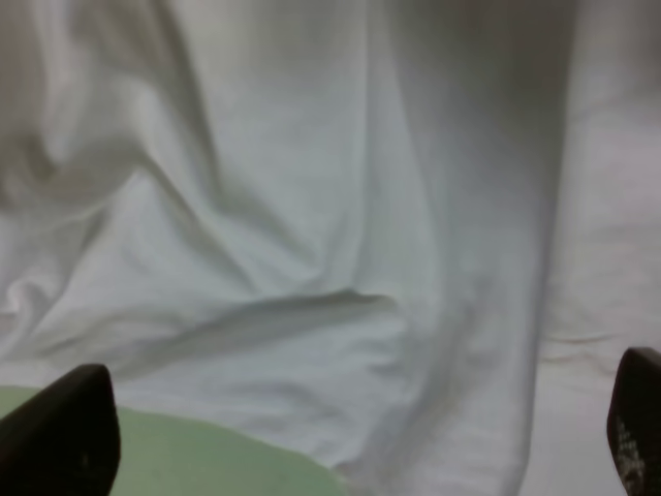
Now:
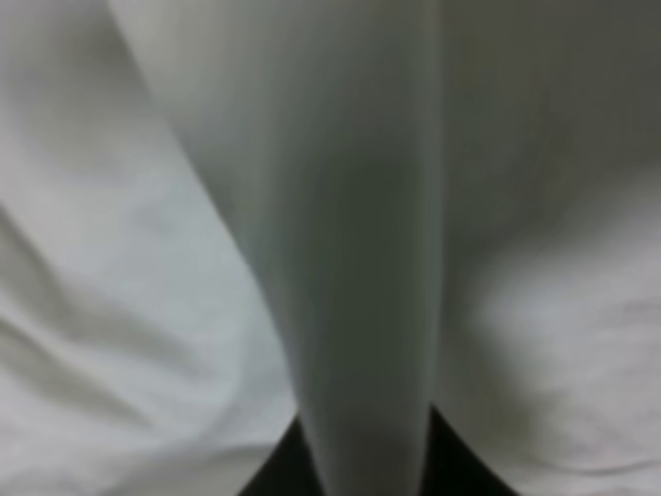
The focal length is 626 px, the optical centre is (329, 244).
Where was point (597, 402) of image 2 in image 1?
[592, 289]
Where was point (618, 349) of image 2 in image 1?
[613, 253]
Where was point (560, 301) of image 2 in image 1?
[584, 217]
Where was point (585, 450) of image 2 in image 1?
[577, 323]
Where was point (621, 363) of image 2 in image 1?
[613, 263]
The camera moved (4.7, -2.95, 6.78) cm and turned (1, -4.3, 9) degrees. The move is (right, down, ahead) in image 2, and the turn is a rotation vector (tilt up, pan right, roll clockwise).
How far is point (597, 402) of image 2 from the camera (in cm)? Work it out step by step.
Same point in image 1: (592, 289)
Lens distortion: small
Corrected for the turn = (592, 289) rotated by (-1, 4.3, -9) degrees = (654, 255)
Disparity in y = 255 − 402 = -147 px
Pixels from centre = 255 − 244 = 11 px
Depth = (focal length × move down − pixels from centre × move ahead) ÷ disparity = (626 × (-2.95) − 11 × 6.78) ÷ (-147) = (-1846.7 − 74.58) ÷ (-147) = -1921.28 ÷ (-147) = 13.1 cm
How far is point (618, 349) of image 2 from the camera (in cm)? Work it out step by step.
Same point in image 1: (613, 253)
Lens distortion: small
Corrected for the turn = (613, 253) rotated by (-1, 4.3, -9) degrees = (670, 214)
Disparity in y = 214 − 349 = -135 px
Pixels from centre = 214 − 244 = -30 px
Depth = (focal length × move down − pixels from centre × move ahead) ÷ disparity = (626 × (-2.95) − (-30) × 6.78) ÷ (-135) = (-1846.7 − (-203.4)) ÷ (-135) = -1643.3 ÷ (-135) = 12.2 cm
